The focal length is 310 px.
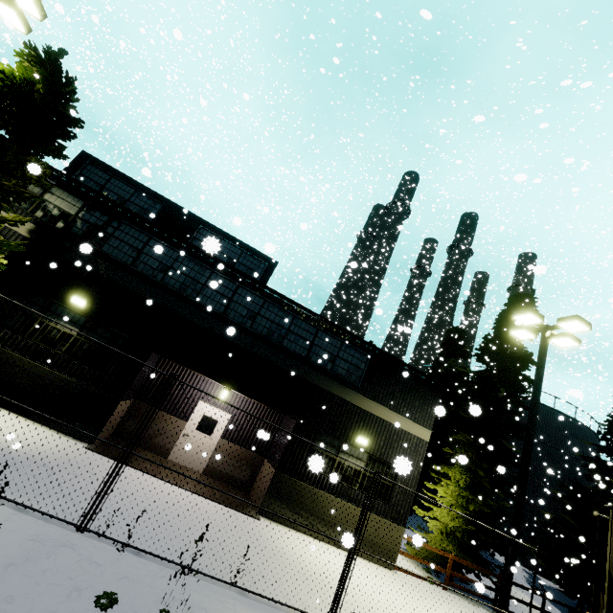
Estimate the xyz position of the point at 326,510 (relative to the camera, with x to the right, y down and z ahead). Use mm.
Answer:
(748, 7756, 11680)

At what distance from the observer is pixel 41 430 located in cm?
930

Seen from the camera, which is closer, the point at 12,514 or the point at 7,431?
the point at 12,514

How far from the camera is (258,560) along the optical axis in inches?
302

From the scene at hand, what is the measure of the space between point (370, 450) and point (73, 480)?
394 inches

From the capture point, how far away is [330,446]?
12438 mm

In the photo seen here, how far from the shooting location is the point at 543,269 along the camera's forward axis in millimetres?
4023

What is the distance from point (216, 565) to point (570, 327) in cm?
1241

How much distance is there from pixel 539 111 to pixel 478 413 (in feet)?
28.6

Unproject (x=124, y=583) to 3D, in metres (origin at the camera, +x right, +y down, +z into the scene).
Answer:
(-2.89, 4.41, 4.88)

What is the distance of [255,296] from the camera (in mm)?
12938

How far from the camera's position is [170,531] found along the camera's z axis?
7.09m

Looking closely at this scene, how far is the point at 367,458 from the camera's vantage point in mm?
12781

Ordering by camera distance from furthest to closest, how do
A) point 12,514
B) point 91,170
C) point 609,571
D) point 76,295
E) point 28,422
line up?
point 91,170 → point 76,295 → point 28,422 → point 609,571 → point 12,514

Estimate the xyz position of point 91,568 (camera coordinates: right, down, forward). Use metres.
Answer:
(-3.41, 4.16, 4.87)

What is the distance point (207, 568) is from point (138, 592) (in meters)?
1.87

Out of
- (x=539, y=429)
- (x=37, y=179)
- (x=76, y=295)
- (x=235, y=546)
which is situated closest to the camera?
(x=235, y=546)

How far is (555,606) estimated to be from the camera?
1730 centimetres

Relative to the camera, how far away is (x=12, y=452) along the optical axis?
285 inches

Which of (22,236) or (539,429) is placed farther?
(539,429)

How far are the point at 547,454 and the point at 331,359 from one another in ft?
77.7

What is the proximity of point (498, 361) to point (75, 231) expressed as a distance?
87.3 feet

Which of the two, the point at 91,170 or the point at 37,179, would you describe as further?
the point at 91,170
